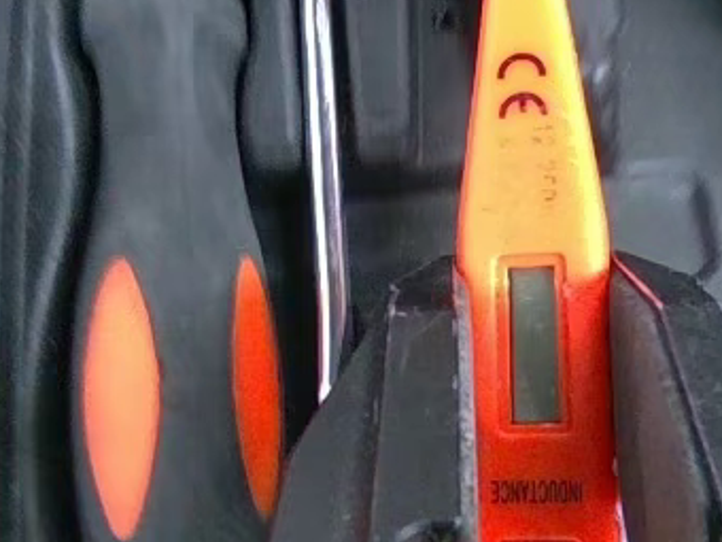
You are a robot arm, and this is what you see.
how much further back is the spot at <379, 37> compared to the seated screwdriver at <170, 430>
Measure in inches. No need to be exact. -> 1 in
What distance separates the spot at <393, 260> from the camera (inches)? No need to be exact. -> 5 in
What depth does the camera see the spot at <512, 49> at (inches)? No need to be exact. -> 4 in
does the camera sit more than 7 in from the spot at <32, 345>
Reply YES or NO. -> NO
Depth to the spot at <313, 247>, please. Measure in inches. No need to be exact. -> 5 in
